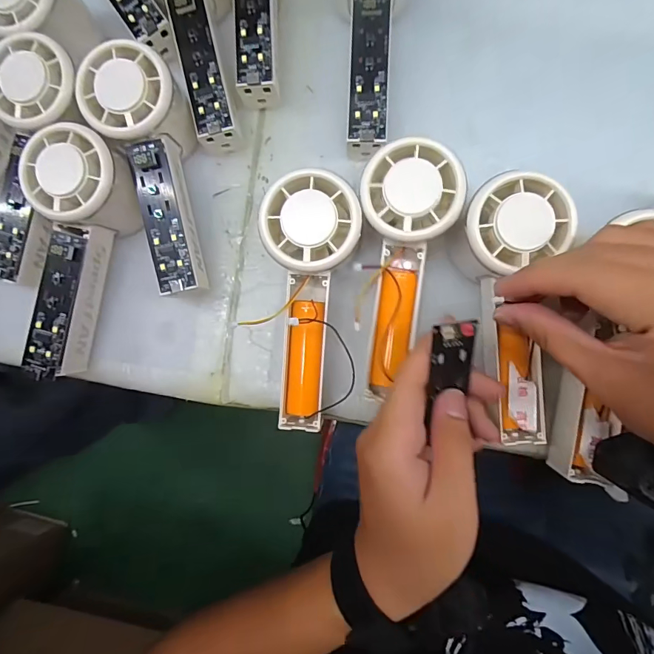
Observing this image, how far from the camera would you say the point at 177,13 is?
0.271m

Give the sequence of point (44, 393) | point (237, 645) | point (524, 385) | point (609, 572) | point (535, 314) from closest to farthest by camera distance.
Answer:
point (535, 314) < point (524, 385) < point (237, 645) < point (609, 572) < point (44, 393)

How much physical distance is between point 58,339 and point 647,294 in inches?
12.12

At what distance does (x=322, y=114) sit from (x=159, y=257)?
0.504 feet

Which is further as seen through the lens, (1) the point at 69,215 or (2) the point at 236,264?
(2) the point at 236,264

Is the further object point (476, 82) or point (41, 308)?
point (476, 82)

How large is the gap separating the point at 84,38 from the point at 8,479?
1.675 feet

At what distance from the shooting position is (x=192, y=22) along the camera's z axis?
0.892 ft

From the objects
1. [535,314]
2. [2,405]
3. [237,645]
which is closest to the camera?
[535,314]

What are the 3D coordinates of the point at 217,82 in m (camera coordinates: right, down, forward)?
(-0.070, -0.158, 0.273)

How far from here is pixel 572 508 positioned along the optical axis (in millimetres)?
424

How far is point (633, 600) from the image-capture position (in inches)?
16.09

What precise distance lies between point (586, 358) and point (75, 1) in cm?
38.7

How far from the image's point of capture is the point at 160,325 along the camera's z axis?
11.63 inches

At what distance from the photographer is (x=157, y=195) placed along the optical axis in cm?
26.1

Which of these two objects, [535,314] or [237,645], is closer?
[535,314]

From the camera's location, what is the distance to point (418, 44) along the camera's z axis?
30.0 centimetres

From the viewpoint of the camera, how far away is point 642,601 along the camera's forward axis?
409mm

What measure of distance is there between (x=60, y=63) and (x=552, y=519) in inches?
21.50

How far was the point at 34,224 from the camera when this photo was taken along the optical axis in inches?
10.96

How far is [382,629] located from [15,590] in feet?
3.434

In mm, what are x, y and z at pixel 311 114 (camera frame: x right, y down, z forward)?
(-11, -153, 304)

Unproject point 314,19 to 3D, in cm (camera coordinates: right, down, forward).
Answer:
(-0.9, -22.2, 30.5)
